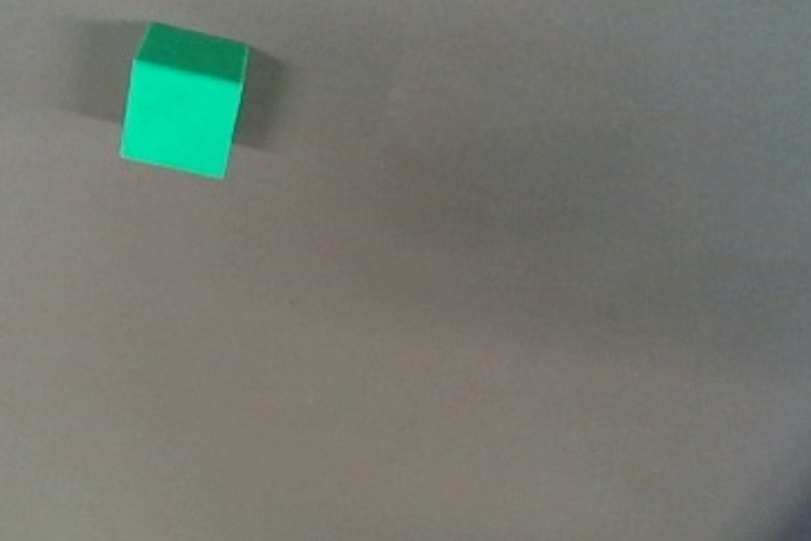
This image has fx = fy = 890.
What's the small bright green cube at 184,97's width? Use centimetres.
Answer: It's about 3.4 centimetres across.
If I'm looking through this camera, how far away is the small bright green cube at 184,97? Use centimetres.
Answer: It's 28.1 centimetres away.
